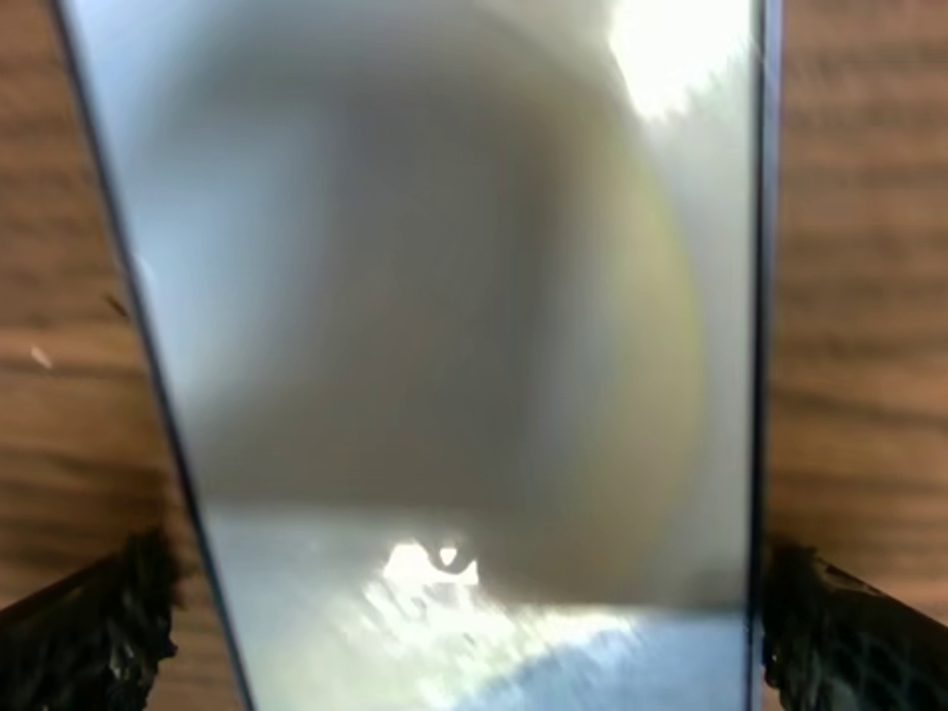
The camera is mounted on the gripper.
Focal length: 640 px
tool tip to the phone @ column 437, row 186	57 mm
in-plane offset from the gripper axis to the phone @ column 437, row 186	left: 4 mm; up: 56 mm
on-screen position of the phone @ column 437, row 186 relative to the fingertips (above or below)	above
